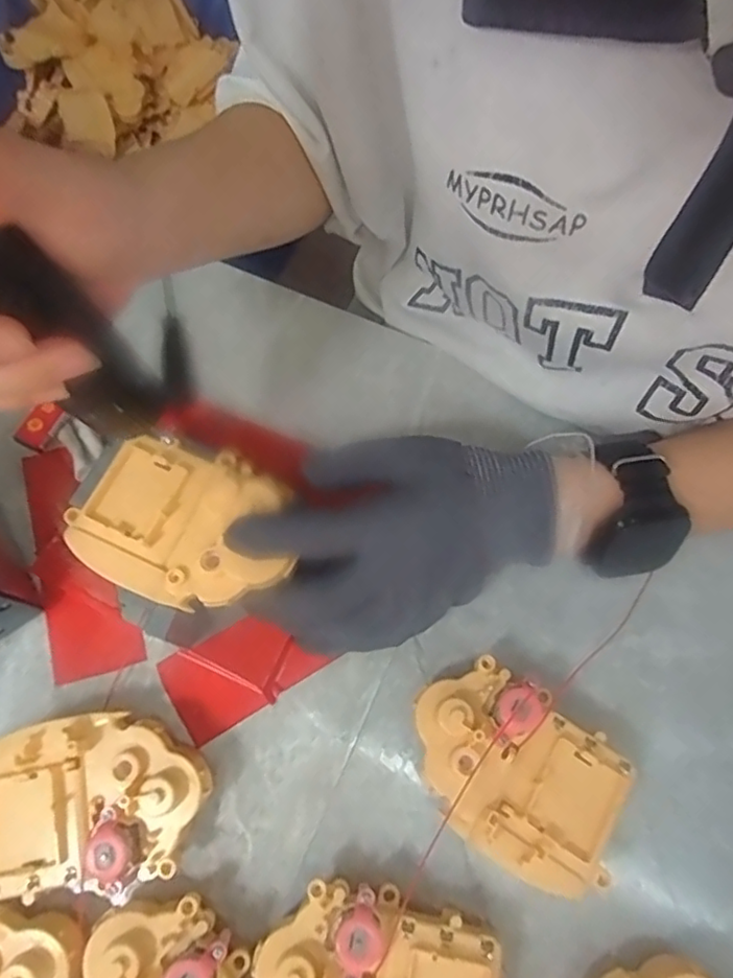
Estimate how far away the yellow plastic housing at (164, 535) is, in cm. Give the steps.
Edges: (69, 507), (283, 506)
Actual size ≈ 9.8 cm
Apparent size = √((283 − 69)² + (507 − 506)²) = 214 px
Focal length ≈ 630 px
Depth = focal length × actual size ÷ apparent size = 630 × 9.8 ÷ 214 = 28.9 cm
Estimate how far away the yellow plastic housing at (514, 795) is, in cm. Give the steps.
Edges: (417, 698), (606, 846)
Actual size ≈ 11.0 cm
Apparent size = √((606 − 417)² + (846 − 698)²) = 240 px
Depth = focal length × actual size ÷ apparent size = 630 × 11.0 ÷ 240 = 28.9 cm
